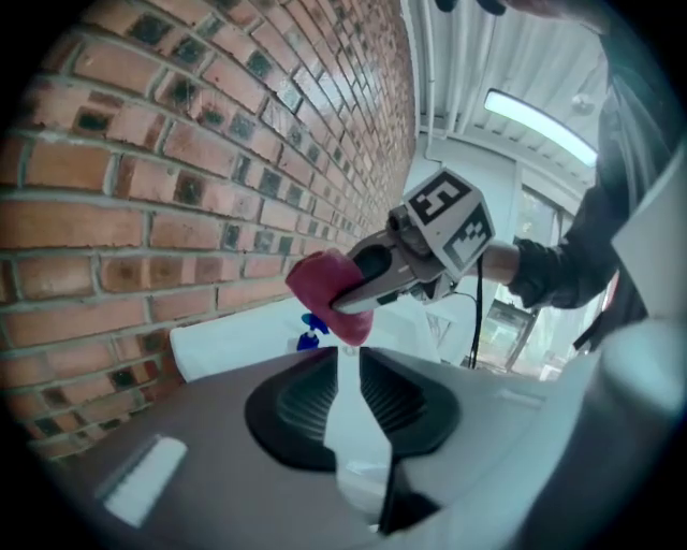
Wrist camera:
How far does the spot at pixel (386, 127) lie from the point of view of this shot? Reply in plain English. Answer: The depth is 69.2 cm.
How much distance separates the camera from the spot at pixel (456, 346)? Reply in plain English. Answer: Depth: 159.4 cm.
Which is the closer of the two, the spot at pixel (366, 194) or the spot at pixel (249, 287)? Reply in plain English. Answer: The spot at pixel (249, 287) is in front.
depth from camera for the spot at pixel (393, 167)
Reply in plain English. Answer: The camera is 104.7 cm from the spot at pixel (393, 167).
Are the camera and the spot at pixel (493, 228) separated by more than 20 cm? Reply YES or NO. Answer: NO
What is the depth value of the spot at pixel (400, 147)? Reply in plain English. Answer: 105.7 cm, roughly.
